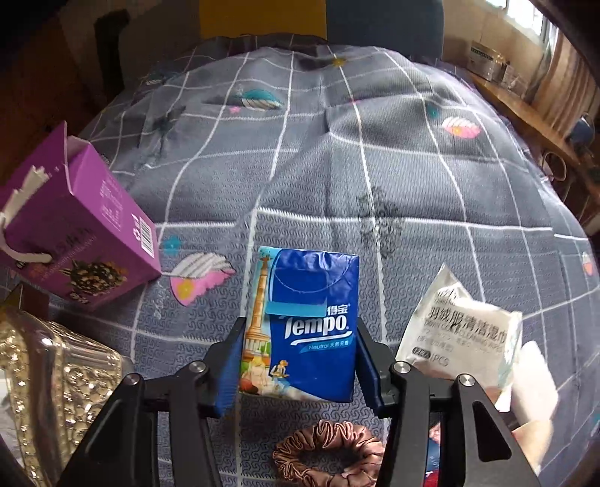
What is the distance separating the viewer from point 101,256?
12.1 cm

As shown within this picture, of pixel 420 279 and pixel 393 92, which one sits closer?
pixel 420 279

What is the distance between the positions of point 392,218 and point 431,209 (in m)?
0.048

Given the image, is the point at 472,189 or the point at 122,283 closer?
the point at 122,283

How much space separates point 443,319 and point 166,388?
161 millimetres

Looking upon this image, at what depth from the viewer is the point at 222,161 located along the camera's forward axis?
239 millimetres

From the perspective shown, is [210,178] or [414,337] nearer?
[414,337]

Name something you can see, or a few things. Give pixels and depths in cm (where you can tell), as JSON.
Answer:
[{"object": "wooden ledge", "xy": [525, 109]}, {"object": "grey quilt", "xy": [375, 180], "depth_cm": 21.5}]

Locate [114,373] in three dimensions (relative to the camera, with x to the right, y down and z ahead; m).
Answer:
(-0.132, 0.080, 0.111)

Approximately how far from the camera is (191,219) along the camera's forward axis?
0.669 feet

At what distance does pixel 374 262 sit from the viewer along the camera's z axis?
0.586 ft

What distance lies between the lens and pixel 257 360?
9.3 centimetres

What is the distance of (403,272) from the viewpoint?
0.175 meters

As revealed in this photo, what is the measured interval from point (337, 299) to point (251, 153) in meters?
0.216

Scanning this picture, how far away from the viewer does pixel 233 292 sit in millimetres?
165

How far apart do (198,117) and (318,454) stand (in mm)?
428

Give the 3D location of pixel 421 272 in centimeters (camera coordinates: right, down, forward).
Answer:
(10.4, 0.9, 17.4)

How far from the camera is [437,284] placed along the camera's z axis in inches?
5.78
